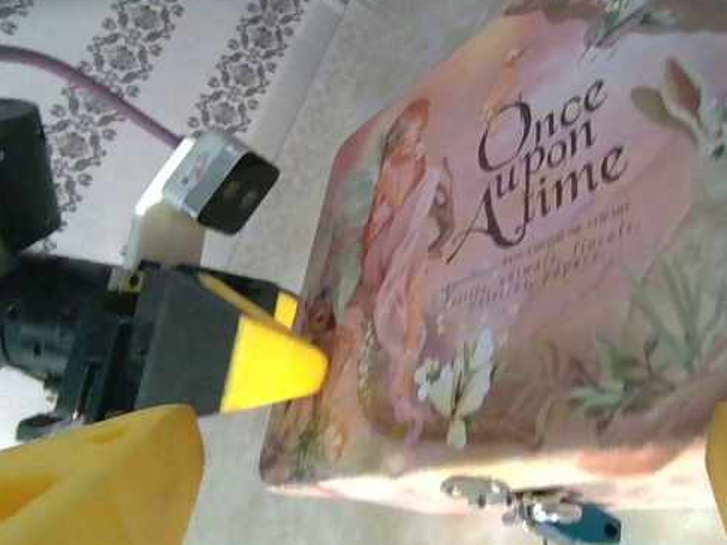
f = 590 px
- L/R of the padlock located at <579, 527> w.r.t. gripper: right
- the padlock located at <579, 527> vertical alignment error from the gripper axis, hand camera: down by 104 mm
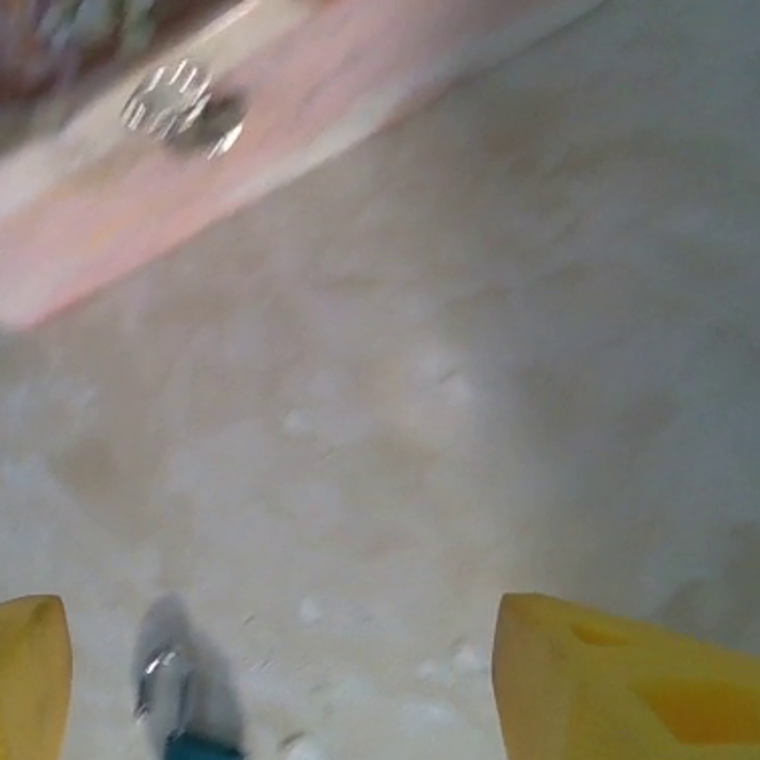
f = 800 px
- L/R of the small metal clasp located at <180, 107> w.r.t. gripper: left
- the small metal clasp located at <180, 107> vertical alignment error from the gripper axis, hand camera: up by 38 mm
